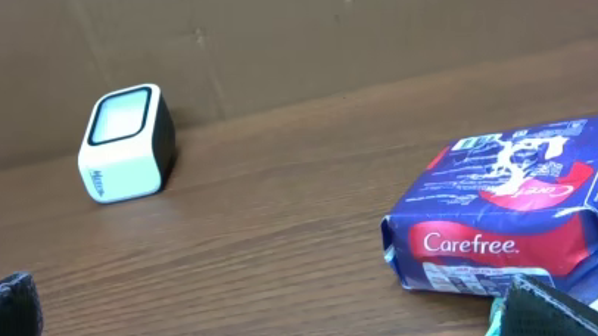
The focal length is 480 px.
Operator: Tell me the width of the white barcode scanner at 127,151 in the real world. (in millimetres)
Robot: Best guess: 110 millimetres.
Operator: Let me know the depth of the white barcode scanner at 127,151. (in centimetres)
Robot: 51.7 centimetres from the camera.
